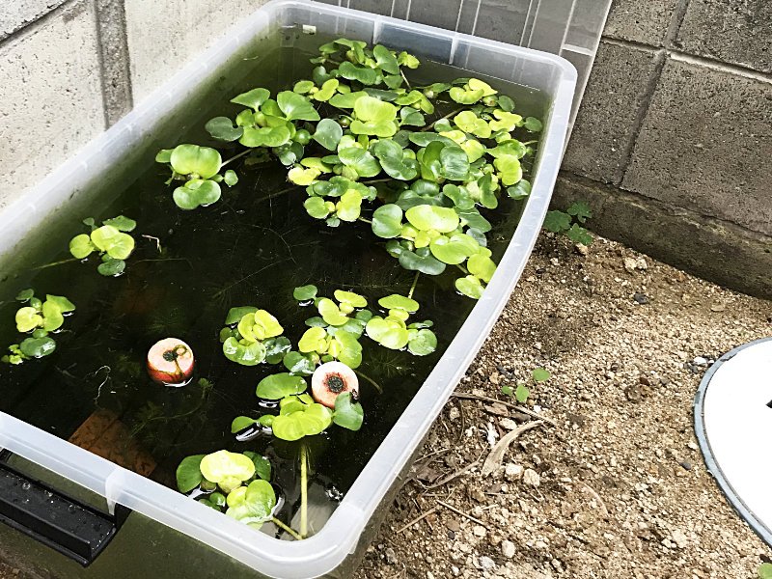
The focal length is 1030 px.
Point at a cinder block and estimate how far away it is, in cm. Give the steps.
Pixel: (610, 112)
Endpoints: (589, 176), (631, 47)
Span in pixels = √((631 − 589)² + (176 − 47)²) = 136 px
Actual span ≈ 18.8 cm
Depth = focal length × actual span ÷ span in pixels = 1030 × 18.8 ÷ 136 = 142.4 cm
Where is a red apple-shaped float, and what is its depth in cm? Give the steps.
Pixel: (170, 362)
Endpoints: (166, 338), (175, 385)
Span in pixels = √((175 − 166)² + (385 − 338)²) = 48 px
Actual span ≈ 4.7 cm
Depth = focal length × actual span ÷ span in pixels = 1030 × 4.7 ÷ 48 = 100.9 cm
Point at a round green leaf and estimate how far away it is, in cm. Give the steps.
Pixel: (302, 423)
Endpoints: (273, 431), (331, 414)
Span in pixels = √((331 − 273)² + (431 − 414)²) = 60 px
Actual span ≈ 5.6 cm
Depth = focal length × actual span ÷ span in pixels = 1030 × 5.6 ÷ 60 = 96.1 cm
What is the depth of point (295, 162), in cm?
121.8
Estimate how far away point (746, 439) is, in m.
1.25
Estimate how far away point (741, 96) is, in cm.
133.2
